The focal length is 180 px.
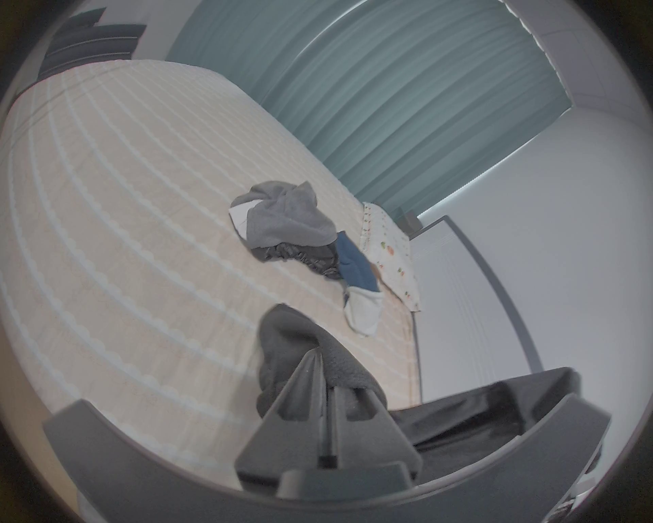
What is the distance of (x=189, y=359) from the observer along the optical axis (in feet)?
0.63

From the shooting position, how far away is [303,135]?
4.219ft

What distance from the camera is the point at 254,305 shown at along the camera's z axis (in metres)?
0.31

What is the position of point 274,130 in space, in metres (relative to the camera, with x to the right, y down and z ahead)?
(-0.291, -0.741, 0.835)

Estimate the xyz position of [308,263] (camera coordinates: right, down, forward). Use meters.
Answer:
(-0.047, 0.006, 0.474)

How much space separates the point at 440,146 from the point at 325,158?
966mm

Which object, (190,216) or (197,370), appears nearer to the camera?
(197,370)

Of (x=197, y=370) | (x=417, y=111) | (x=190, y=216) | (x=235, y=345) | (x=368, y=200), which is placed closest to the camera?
(x=197, y=370)

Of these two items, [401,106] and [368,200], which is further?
[368,200]

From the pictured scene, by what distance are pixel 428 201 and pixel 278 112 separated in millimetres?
1545

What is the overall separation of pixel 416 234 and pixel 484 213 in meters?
0.51

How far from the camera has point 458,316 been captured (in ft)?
2.02

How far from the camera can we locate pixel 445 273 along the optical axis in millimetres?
820

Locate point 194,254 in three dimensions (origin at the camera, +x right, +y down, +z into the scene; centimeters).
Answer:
(-23.4, -1.3, 27.1)

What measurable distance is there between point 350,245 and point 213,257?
0.36 metres

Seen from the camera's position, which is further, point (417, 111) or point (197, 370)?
point (417, 111)

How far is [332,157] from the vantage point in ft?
4.47

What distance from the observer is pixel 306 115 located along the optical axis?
46.69 inches

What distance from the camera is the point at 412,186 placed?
1388 millimetres

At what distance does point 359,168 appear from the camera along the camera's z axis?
1381 mm

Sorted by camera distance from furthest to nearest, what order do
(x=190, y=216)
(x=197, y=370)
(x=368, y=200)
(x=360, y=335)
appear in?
1. (x=368, y=200)
2. (x=360, y=335)
3. (x=190, y=216)
4. (x=197, y=370)

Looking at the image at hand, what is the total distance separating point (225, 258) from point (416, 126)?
1559 millimetres

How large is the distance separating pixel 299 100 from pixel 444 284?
1676 mm
